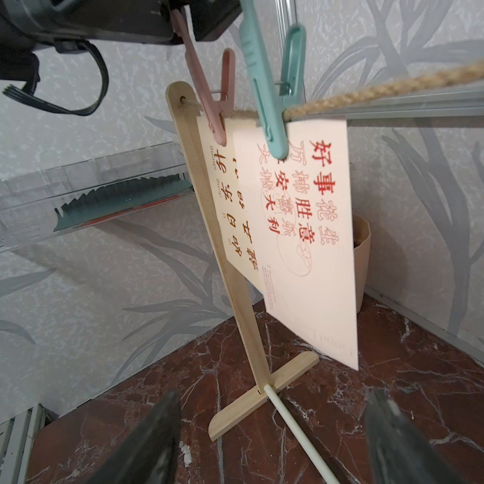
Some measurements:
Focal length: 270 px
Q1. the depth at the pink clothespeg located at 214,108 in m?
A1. It's roughly 0.198 m from the lens.

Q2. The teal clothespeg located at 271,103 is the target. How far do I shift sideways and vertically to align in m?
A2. I'd say 0.002 m to the left and 0.086 m up.

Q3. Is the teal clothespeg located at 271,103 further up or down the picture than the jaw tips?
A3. In the picture, the teal clothespeg located at 271,103 appears further up.

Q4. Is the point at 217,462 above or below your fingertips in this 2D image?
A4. The point at 217,462 appears below the fingertips in the 2D image.

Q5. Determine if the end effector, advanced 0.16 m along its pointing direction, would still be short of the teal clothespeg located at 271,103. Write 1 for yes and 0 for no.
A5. 0

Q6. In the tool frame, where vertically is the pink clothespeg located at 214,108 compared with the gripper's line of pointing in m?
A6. It's 0.082 m up.

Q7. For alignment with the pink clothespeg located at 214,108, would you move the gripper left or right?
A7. Hmm, left.

